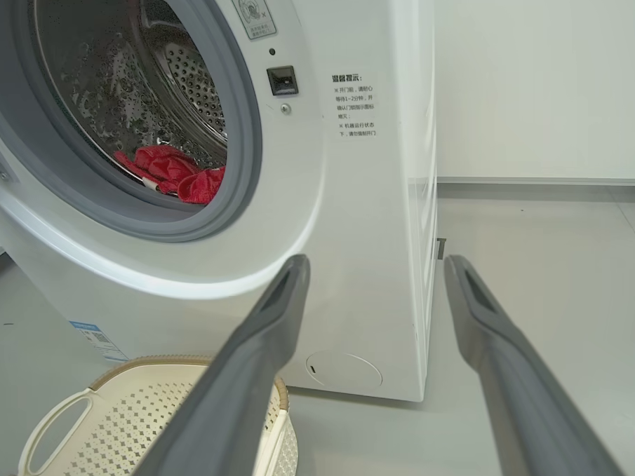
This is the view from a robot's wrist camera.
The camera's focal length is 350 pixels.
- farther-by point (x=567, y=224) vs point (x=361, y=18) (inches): 21.6
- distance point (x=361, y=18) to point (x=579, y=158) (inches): 31.2
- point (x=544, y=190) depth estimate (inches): 36.1
